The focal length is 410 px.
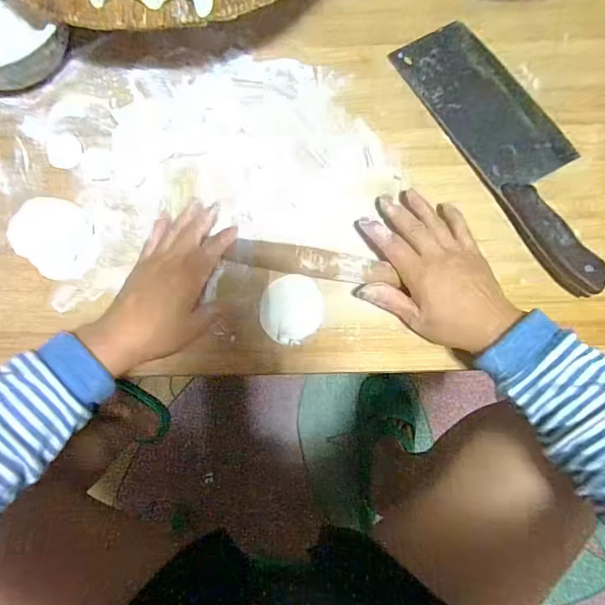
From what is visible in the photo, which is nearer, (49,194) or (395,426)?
(49,194)

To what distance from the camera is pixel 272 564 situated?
77.8cm

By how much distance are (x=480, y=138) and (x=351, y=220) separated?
0.531 ft

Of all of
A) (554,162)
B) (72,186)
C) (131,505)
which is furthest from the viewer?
(131,505)

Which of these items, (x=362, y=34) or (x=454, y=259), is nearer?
(x=454, y=259)

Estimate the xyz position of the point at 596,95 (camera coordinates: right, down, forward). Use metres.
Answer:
(0.307, -0.217, 0.496)

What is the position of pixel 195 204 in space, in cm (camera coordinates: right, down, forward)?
(-10.4, -9.1, 38.8)

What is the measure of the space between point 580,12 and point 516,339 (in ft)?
1.377

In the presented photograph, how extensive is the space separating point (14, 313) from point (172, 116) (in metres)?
0.263

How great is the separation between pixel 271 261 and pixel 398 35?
1.024 ft

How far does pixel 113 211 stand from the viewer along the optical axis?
41.2 cm

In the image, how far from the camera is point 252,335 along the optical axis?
1.283 ft

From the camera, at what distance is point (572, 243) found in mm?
422

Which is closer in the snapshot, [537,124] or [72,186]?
[72,186]

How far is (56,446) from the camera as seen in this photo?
0.275 meters

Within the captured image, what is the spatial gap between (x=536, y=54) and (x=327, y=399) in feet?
2.058

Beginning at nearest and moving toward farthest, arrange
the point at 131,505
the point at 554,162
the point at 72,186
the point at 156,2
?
1. the point at 156,2
2. the point at 72,186
3. the point at 554,162
4. the point at 131,505

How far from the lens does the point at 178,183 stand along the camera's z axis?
42.7 cm

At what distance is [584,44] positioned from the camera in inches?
20.17

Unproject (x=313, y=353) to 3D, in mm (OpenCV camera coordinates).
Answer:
(8, 50, 395)

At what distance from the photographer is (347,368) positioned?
396 millimetres

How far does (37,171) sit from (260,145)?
0.237m

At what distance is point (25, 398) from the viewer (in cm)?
25.8
